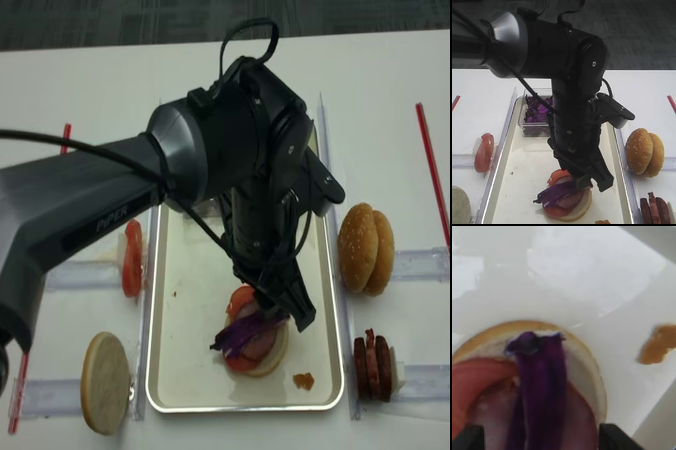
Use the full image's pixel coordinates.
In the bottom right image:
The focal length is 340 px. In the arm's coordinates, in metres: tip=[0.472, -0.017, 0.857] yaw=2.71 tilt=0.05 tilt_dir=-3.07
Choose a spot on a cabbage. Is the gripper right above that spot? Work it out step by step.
Cabbage: at (535, 427)
Where the gripper would land: (539, 420)
Offset right in the image ≈ -0.002 m
Offset up in the image ≈ -0.003 m
Image right, in the arm's axes = (cos(yaw), sin(yaw)) = (cos(2.71), sin(2.71)) = (-0.908, 0.418)
Image up, in the arm's axes = (-sin(yaw), cos(yaw)) = (-0.418, -0.908)
Move = offset right × image right + offset up × image up = -0.002 × (-0.908, 0.418) + (-0.003) × (-0.418, -0.908) = (0.003, 0.002) m
Target = tip + move = (0.472, -0.017) + (0.003, 0.002) = (0.475, -0.015) m
Length of the move = √(0.003² + 0.002²) = 0.004 m
Lined up (within 0.02 m)? 0.004 < 0.02, so yes
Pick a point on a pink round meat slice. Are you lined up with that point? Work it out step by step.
Pink round meat slice: at (578, 436)
Where the gripper would land: (539, 420)
Offset right in the image ≈ 0.018 m
Offset up in the image ≈ -0.016 m
Image right, in the arm's axes = (cos(yaw), sin(yaw)) = (cos(2.71), sin(2.71)) = (-0.908, 0.418)
Image up, in the arm's axes = (-sin(yaw), cos(yaw)) = (-0.418, -0.908)
Move = offset right × image right + offset up × image up = 0.018 × (-0.908, 0.418) + (-0.016) × (-0.418, -0.908) = (-0.010, 0.022) m
Target = tip + move = (0.472, -0.017) + (-0.010, 0.022) = (0.462, 0.005) m
Length of the move = √((-0.010)² + 0.022²) = 0.024 m
Lined up (within 0.02 m)? 0.024 ≥ 0.02, so no
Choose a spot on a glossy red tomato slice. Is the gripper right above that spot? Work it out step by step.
Glossy red tomato slice: at (452, 404)
Where the gripper would land: (539, 420)
Offset right in the image ≈ -0.040 m
Offset up in the image ≈ -0.003 m
Image right, in the arm's axes = (cos(yaw), sin(yaw)) = (cos(2.71), sin(2.71)) = (-0.908, 0.418)
Image up, in the arm's axes = (-sin(yaw), cos(yaw)) = (-0.418, -0.908)
Move = offset right × image right + offset up × image up = -0.040 × (-0.908, 0.418) + (-0.003) × (-0.418, -0.908) = (0.038, -0.014) m
Target = tip + move = (0.472, -0.017) + (0.038, -0.014) = (0.510, -0.031) m
Length of the move = √(0.038² + (-0.014)²) = 0.040 m
Lined up (within 0.02 m)? 0.040 ≥ 0.02, so no
